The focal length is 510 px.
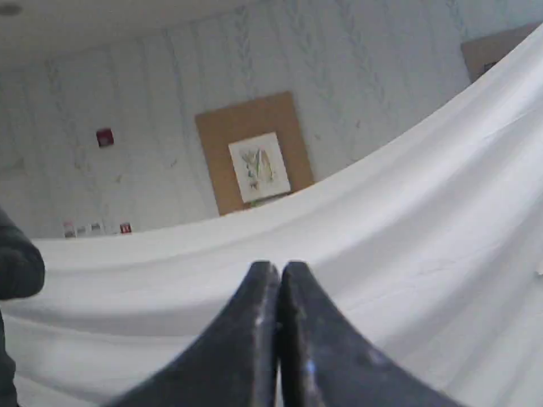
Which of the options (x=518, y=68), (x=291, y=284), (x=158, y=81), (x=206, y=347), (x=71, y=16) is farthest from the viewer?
(x=158, y=81)

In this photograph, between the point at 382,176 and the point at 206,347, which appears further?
the point at 382,176

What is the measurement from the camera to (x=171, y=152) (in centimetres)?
341.9

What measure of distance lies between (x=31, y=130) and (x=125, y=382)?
2.676 m

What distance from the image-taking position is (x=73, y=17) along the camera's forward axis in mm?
3081

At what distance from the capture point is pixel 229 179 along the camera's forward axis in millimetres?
3384

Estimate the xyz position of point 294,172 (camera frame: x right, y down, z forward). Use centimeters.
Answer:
(15.0, -20.2, 335.3)

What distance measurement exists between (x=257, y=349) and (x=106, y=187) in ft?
11.608

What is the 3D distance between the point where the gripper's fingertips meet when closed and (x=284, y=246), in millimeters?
1085

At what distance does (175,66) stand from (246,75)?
48.2cm

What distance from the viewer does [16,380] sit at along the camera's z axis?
4.303 feet

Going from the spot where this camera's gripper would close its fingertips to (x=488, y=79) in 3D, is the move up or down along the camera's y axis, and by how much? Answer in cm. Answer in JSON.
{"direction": "up", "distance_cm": 30.2}

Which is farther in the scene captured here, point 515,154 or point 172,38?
point 172,38

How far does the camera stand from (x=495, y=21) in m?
3.246

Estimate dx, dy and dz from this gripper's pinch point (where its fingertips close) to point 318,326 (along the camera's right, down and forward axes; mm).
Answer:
(6, -2, -36)

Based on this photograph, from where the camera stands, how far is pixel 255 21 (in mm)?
3361

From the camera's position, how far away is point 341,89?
131.35 inches

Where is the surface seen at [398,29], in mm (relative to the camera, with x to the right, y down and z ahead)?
(827, -1133, 3292)

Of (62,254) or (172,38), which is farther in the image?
(172,38)

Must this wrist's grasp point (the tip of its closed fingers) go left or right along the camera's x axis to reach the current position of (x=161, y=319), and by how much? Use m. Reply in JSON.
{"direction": "left", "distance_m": 0.264}

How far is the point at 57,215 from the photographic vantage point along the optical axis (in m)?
3.451

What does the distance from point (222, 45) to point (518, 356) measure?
108.03 inches

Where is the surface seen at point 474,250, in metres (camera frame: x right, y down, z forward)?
(0.452, 0.105, 1.153)

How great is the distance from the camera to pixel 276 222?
1.210 m

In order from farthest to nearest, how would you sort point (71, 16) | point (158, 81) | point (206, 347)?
1. point (158, 81)
2. point (71, 16)
3. point (206, 347)

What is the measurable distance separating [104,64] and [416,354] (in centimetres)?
295.9

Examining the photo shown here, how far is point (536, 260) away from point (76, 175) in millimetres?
2978
